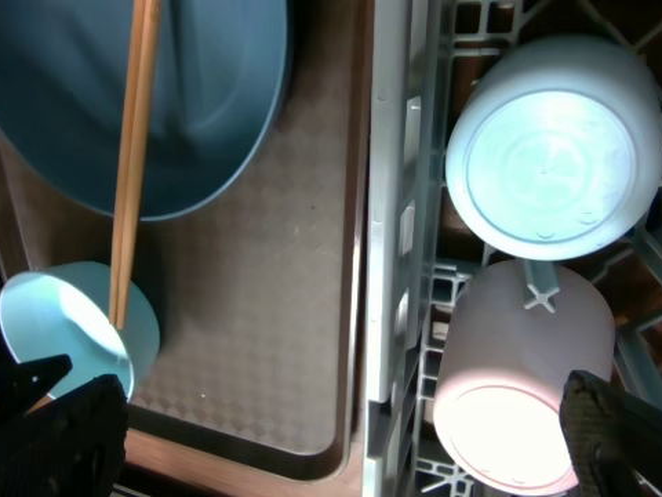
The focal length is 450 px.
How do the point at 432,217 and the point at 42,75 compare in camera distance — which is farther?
the point at 42,75

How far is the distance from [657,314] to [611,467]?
7.01 inches

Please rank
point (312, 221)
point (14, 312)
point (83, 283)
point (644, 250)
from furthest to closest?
point (14, 312), point (83, 283), point (312, 221), point (644, 250)

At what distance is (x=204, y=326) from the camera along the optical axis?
1.087 ft

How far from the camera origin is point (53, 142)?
273 mm

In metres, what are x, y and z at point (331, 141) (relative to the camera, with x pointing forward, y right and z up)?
(0.247, 0.000, 0.059)

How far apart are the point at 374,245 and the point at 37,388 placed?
0.258m

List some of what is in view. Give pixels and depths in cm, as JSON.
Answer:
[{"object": "light blue cup", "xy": [557, 144], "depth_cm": 12.1}, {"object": "blue plate", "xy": [48, 83], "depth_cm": 27.8}, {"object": "pink cup", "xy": [524, 373], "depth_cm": 15.5}]

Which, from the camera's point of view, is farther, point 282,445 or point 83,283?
point 282,445

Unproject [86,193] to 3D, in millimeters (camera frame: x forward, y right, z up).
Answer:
(263, -144, 32)

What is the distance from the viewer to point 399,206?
15.3 cm

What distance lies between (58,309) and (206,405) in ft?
0.468

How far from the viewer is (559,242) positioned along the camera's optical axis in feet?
0.440

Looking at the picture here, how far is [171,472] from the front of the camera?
420 millimetres

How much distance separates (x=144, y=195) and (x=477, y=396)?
0.208 m

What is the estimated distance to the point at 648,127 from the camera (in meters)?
0.117

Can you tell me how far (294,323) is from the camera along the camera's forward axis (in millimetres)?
303

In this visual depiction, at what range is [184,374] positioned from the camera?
35.8cm
